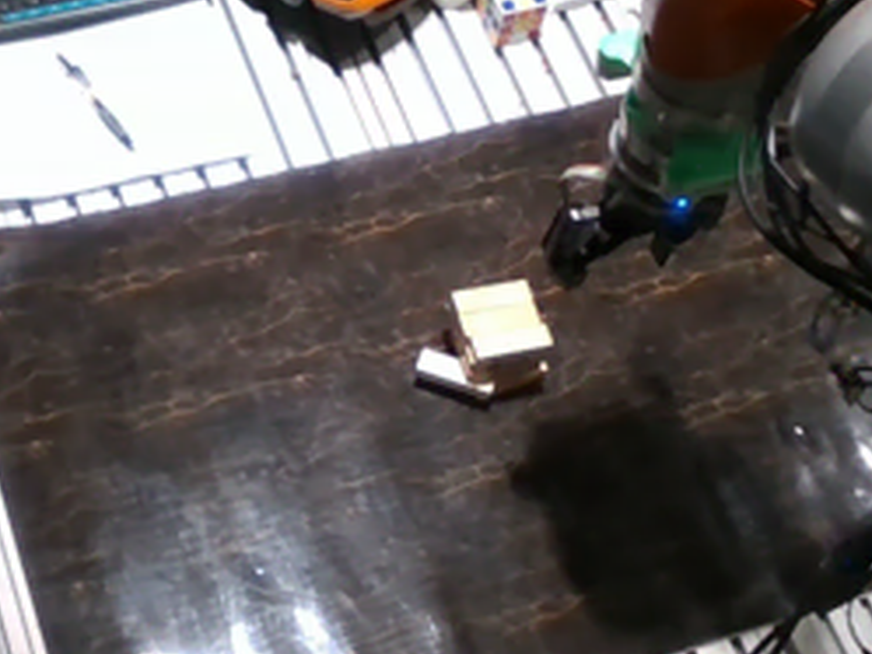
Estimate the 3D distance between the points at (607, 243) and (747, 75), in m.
0.248
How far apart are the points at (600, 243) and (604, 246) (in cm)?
0.5
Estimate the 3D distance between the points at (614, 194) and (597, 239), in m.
0.056
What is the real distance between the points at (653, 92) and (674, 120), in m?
0.027
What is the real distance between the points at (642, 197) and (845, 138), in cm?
34.2
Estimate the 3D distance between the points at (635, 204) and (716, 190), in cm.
9.3
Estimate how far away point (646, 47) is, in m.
1.076
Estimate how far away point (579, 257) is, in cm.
127.7
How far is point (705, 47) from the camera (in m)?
1.011
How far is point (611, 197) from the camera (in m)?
1.226
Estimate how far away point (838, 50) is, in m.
0.873
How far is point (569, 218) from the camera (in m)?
1.237
